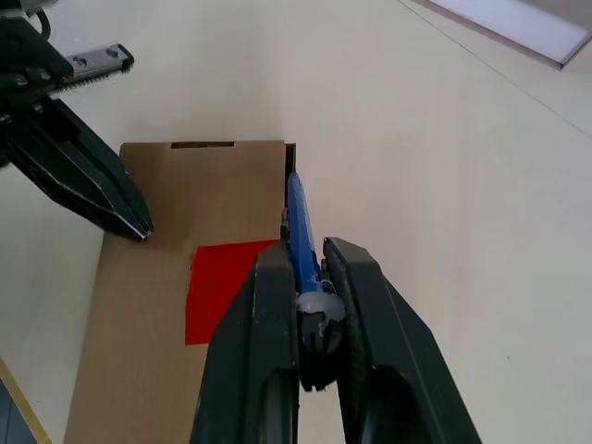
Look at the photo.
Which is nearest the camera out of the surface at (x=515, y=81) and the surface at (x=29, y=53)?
the surface at (x=29, y=53)
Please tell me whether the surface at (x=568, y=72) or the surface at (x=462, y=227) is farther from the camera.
the surface at (x=568, y=72)
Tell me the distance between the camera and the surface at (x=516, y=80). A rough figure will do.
approx. 294 millimeters
